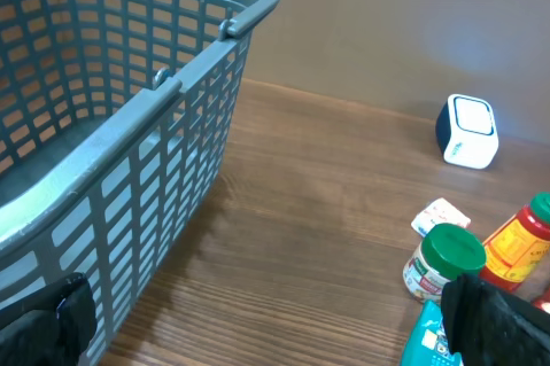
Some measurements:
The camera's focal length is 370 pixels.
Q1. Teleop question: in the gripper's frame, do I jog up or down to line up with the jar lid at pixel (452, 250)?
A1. Down

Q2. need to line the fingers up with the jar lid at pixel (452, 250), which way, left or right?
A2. Right

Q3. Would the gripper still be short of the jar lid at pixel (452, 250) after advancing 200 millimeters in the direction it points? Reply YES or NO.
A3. YES

